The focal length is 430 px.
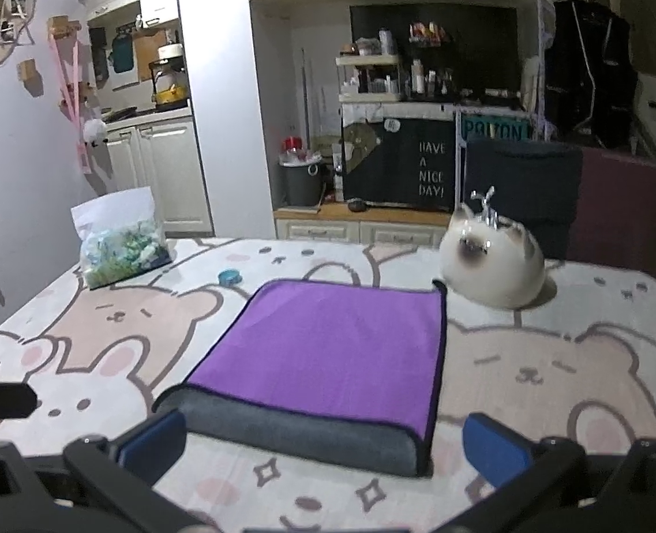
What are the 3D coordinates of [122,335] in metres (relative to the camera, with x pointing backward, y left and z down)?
(-0.604, 0.319, 0.100)

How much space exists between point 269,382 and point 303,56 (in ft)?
8.077

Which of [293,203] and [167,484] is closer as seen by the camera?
[167,484]

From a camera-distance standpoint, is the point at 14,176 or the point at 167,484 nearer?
the point at 167,484

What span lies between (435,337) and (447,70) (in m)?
1.933

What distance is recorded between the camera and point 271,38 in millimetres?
2226

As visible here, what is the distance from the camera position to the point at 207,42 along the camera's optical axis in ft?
6.919

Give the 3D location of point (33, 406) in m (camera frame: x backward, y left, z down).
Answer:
(-0.175, 0.153, 0.068)

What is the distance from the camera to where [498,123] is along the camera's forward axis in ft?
6.400

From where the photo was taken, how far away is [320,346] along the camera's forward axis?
0.540m

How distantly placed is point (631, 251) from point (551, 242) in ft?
2.932

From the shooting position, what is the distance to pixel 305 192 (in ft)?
8.156

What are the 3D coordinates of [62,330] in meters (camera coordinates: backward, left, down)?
(-0.626, 0.453, 0.097)

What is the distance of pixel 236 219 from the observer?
2.614 m

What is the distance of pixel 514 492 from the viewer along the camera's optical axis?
0.063 metres

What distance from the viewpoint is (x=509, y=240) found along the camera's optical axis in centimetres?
57.0

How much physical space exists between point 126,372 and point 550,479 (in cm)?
56.7

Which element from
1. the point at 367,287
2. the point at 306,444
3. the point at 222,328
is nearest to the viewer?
the point at 306,444

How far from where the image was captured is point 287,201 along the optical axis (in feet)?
8.485

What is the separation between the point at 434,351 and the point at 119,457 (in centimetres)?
47.0

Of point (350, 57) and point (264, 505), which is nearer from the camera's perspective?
point (264, 505)

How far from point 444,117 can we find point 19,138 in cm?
187.0

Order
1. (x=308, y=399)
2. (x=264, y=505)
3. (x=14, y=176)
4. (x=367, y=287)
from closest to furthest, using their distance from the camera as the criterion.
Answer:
(x=264, y=505)
(x=308, y=399)
(x=367, y=287)
(x=14, y=176)
